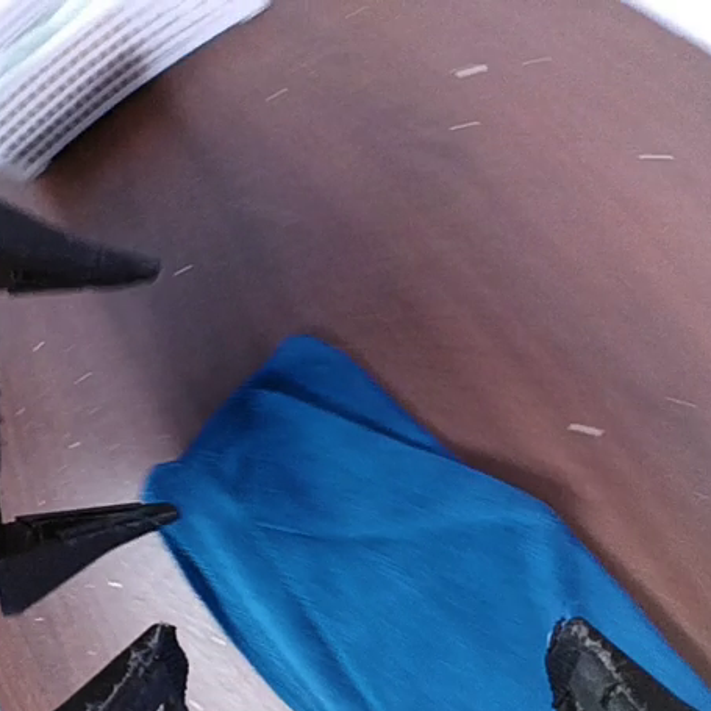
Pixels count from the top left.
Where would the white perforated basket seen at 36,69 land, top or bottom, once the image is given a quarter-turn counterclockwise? Bottom
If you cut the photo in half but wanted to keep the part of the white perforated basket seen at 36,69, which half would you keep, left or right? Left
